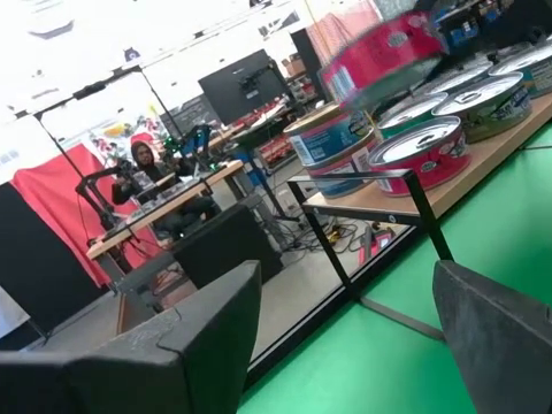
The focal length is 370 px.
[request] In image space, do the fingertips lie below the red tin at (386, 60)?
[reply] Yes.
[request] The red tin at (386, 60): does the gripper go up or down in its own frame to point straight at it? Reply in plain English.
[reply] To aim directly at the red tin at (386, 60), the end effector must shift, in its own frame, up.
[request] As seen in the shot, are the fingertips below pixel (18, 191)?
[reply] Yes.
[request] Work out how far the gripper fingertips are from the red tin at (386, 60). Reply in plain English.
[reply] Measured at the fingertips, my distance to the red tin at (386, 60) is 16.5 cm.
